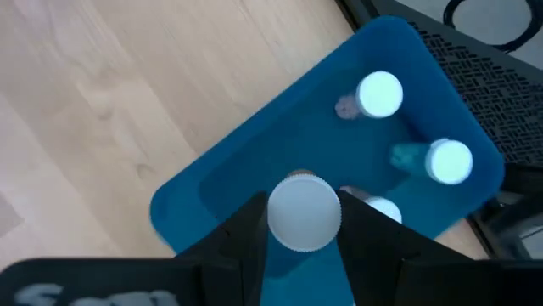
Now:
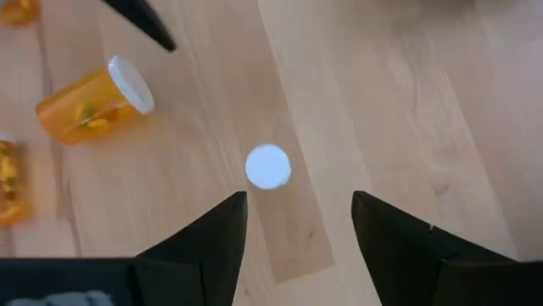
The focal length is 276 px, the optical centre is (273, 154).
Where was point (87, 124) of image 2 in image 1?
out of view
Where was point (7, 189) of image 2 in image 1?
out of view
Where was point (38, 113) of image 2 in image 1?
out of view
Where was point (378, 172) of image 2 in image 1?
[35, 118]
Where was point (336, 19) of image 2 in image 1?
out of view
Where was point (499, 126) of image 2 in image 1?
[151, 27]
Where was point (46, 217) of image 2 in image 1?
out of view
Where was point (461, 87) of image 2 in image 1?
out of view
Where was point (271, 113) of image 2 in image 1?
out of view
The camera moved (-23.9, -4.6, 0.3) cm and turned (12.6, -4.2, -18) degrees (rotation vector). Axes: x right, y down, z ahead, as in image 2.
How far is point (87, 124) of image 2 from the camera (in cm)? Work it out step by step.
In image 1: out of view, so can't triangulate
Estimated depth ≈ 20.0 cm
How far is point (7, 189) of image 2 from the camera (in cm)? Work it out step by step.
In image 1: out of view, so can't triangulate
Estimated depth ≈ 20.9 cm
